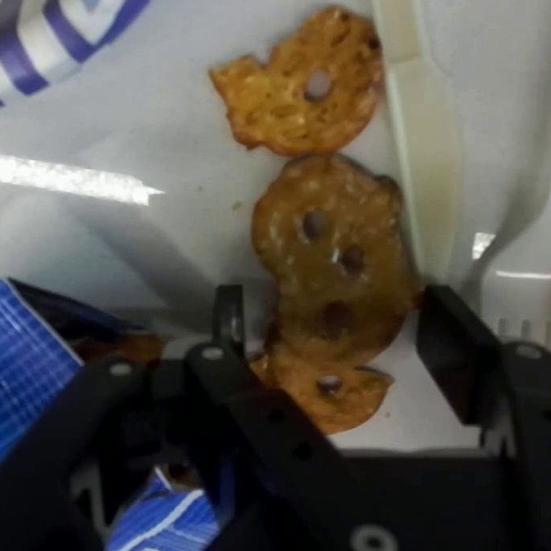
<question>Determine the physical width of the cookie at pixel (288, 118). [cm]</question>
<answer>4.1</answer>
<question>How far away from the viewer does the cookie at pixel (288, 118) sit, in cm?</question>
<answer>14.9</answer>
